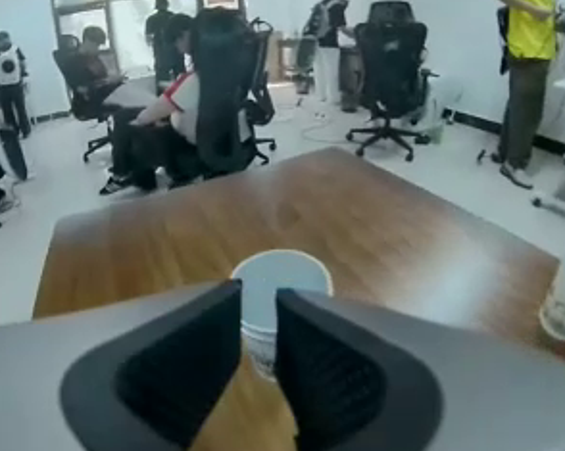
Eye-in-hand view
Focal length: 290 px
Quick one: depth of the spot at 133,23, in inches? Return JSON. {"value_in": 142.2}
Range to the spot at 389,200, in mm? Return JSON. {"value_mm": 472}
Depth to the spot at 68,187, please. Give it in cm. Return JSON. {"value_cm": 206.3}
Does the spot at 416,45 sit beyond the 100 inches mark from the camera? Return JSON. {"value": false}
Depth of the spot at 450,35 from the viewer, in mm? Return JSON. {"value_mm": 2441}
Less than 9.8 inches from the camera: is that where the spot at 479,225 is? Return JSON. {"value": false}
